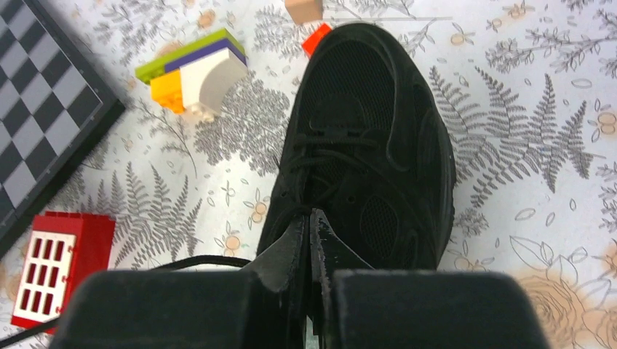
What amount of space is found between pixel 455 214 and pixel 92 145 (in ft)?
1.13

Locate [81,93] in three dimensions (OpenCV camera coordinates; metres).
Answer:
(-0.234, -0.086, 0.317)

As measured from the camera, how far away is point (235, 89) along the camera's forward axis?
0.28 m

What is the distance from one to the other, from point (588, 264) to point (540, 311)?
3.9 centimetres

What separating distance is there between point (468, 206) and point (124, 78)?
13.80 inches

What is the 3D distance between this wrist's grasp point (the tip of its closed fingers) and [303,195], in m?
0.02

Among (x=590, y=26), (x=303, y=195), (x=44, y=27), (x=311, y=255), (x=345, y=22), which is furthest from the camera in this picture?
(x=44, y=27)

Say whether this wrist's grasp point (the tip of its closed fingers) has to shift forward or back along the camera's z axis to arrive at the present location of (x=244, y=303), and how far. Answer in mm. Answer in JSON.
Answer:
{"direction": "back", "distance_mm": 117}

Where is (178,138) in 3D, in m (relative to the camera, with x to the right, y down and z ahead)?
(-0.124, -0.037, 0.294)

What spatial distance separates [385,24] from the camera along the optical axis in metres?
0.25

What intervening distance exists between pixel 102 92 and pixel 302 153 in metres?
0.25

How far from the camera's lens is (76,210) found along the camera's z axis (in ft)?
1.04

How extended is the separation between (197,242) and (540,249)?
249 millimetres

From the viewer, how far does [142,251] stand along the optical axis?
0.28m

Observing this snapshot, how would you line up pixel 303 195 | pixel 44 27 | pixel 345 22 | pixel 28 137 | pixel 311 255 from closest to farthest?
pixel 311 255
pixel 303 195
pixel 345 22
pixel 28 137
pixel 44 27

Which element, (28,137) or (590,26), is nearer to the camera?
(590,26)

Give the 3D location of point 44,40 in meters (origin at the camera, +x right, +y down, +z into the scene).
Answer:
(-0.304, -0.157, 0.355)

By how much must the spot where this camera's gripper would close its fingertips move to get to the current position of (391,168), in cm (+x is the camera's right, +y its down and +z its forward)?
(4.4, -2.4, 2.1)

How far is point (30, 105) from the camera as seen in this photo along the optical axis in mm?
340

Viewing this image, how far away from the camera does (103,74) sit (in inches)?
13.55

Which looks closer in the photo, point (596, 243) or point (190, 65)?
point (596, 243)

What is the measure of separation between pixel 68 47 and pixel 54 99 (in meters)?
0.06

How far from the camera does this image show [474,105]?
0.22 m

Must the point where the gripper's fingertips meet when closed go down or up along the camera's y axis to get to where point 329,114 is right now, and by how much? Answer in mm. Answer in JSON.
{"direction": "up", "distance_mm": 55}

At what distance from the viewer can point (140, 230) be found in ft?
0.94

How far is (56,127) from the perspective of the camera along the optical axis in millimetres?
320
